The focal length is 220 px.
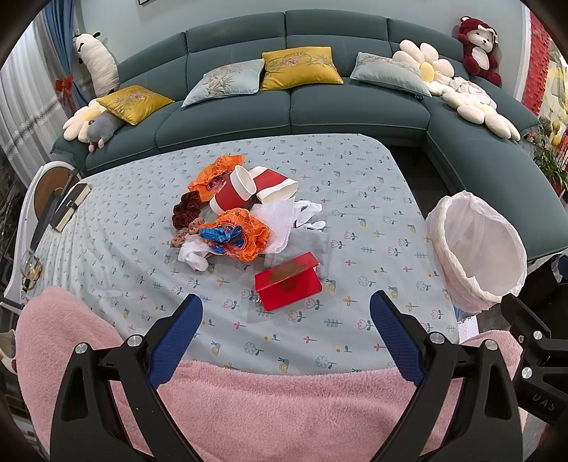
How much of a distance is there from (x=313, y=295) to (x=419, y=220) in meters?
0.249

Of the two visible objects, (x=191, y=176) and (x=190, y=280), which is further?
(x=191, y=176)

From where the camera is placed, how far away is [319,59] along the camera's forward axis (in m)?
0.918

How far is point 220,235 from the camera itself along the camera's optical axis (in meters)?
0.335

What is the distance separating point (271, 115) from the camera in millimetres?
881

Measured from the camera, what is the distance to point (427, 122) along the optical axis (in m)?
0.808

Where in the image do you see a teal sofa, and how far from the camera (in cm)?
[284,106], 88.3 cm

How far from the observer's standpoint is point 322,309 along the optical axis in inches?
11.44

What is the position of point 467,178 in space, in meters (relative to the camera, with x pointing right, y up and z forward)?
(0.673, 0.192, 0.582)

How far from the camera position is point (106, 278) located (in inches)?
13.69

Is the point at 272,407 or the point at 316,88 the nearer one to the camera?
the point at 272,407

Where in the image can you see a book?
(70, 208)

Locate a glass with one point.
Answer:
[31, 269]

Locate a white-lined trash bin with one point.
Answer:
[476,249]

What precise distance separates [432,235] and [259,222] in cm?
31.0

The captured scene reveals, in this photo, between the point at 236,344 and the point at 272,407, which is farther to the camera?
the point at 236,344

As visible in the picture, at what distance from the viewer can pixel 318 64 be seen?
90.0cm

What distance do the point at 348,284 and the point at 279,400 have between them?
191 millimetres

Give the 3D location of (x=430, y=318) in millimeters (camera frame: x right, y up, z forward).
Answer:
(218, -131, 256)

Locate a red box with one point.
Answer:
(287, 286)

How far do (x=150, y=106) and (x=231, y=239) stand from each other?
1321 millimetres

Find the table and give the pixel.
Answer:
(355, 199)

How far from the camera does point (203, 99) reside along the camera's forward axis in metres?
0.947
